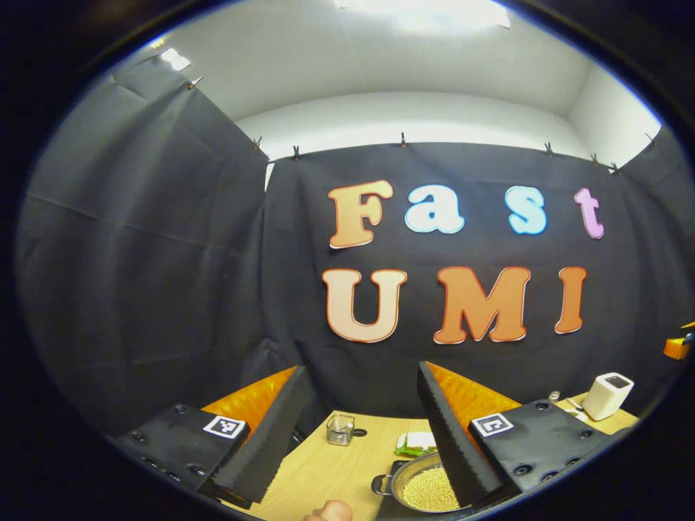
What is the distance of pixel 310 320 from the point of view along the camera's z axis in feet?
2.875

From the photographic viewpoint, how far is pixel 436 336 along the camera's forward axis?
0.699 metres

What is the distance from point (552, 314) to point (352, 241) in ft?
2.746

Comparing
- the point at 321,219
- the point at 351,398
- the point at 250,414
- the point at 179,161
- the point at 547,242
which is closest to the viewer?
the point at 250,414

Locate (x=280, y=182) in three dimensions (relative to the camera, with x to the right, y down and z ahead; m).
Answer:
(-0.329, -0.430, 1.041)

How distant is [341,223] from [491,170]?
27.29 inches

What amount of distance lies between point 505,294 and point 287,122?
2.672 meters

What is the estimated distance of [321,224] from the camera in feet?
3.125

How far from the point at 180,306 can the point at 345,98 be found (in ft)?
8.658

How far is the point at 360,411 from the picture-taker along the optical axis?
2.430 feet

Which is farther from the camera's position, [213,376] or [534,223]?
[534,223]

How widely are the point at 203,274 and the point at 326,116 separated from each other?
2.199m

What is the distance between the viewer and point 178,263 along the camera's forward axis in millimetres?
537

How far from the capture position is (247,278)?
82.8cm

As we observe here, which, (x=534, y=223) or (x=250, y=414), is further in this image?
(x=534, y=223)

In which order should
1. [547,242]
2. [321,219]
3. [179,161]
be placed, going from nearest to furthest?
[179,161] → [547,242] → [321,219]

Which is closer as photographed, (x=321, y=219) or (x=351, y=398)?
(x=351, y=398)

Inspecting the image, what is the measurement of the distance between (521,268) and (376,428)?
83.5 centimetres

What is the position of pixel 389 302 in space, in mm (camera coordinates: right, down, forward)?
(146, 167, 779)

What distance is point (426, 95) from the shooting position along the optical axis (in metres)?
1.681

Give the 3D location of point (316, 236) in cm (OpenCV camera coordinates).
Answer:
(-13.1, -11.0, 94.6)

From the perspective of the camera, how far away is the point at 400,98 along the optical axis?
1752mm

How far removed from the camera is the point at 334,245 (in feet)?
2.971
